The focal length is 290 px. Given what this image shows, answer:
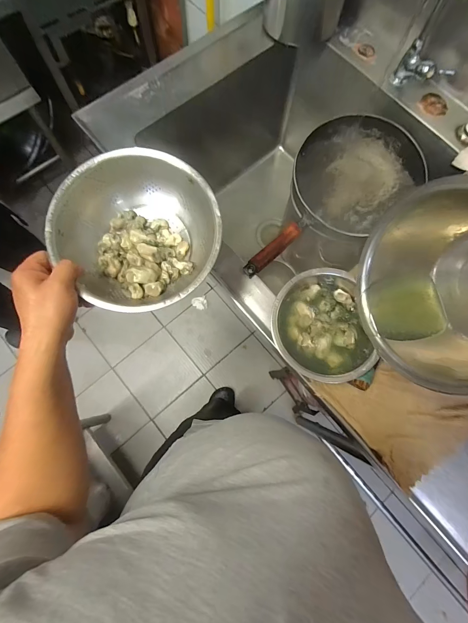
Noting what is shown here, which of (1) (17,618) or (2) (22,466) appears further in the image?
(2) (22,466)

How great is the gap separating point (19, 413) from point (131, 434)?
42.97 inches

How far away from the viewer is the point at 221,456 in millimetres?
343

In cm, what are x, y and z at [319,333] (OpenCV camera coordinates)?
(13.7, 3.4, 46.1)

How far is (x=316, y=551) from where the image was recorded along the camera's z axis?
23.8cm

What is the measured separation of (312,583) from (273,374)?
1168 millimetres

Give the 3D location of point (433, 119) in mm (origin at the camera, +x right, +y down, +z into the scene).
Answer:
(444, -428, 641)

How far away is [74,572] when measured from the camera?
176mm

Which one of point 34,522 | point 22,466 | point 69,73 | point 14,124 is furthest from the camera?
point 69,73

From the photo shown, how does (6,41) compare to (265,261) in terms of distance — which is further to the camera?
(6,41)

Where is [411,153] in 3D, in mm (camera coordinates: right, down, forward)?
(401, -357, 652)

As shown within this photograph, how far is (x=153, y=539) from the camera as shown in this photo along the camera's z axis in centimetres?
20.4

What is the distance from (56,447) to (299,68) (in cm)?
100.7

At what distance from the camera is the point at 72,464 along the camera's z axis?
1.139ft

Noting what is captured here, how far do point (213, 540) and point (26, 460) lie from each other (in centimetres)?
24.0

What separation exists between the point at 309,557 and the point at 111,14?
1.986m

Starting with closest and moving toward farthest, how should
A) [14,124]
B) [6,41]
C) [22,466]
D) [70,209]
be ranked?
[22,466]
[70,209]
[6,41]
[14,124]

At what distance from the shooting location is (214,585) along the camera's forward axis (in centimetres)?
18.4

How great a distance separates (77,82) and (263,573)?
192.3 cm

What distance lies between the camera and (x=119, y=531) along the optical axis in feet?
0.695

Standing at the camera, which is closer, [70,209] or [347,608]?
[347,608]

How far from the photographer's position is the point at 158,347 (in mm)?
1403

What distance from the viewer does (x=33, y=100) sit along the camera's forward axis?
1199mm
